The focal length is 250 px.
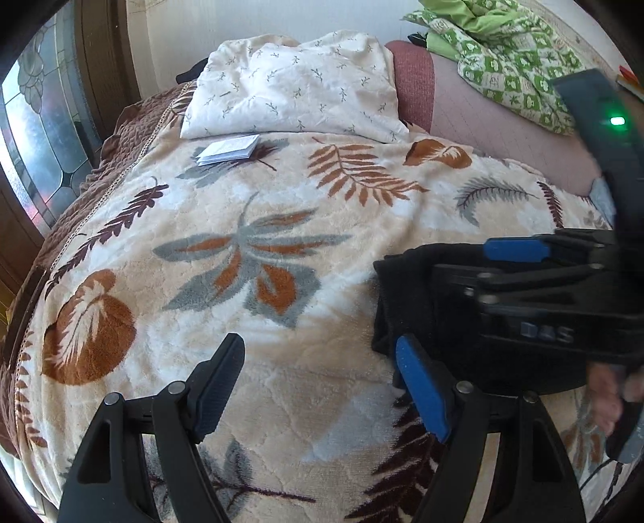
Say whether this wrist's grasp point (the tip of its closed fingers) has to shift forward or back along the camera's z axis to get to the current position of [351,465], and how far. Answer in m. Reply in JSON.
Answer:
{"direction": "back", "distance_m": 0.025}

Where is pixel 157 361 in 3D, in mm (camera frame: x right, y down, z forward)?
(-112, 63, 136)

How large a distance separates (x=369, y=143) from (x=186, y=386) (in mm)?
384

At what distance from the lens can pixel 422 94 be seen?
38.0cm

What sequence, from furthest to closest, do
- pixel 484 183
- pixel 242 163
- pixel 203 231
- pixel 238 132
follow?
pixel 238 132
pixel 484 183
pixel 242 163
pixel 203 231

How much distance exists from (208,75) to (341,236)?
0.424 metres

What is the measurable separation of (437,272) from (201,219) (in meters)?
0.219

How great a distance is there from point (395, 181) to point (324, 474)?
0.302 m

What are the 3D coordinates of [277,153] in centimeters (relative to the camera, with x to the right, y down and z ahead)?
(-6.0, -16.2, 31.4)

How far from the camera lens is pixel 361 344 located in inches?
5.99

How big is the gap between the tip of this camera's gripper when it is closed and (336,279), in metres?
0.059

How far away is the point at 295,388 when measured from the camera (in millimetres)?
126

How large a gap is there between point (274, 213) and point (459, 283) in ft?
0.574

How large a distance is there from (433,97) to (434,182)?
0.259 metres

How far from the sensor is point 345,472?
0.102 meters

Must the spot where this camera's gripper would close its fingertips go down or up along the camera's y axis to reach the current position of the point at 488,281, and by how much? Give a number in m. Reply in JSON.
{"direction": "up", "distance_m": 0.029}

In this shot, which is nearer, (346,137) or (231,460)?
(231,460)

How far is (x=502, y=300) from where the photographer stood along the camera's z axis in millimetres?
90

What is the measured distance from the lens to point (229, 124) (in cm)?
32.5

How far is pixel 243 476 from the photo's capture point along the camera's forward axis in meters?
0.096

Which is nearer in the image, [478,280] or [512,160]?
[478,280]

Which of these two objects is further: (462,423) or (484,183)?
(484,183)

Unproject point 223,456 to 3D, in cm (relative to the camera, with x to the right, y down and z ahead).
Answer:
(-5.5, 10.6, 10.3)

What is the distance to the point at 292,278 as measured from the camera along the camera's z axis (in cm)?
18.8

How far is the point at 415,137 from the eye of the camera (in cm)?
38.4

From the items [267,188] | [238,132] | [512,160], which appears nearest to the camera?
[267,188]

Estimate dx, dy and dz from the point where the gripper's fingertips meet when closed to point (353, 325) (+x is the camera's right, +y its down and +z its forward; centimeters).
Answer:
(2.2, 0.1, 2.8)
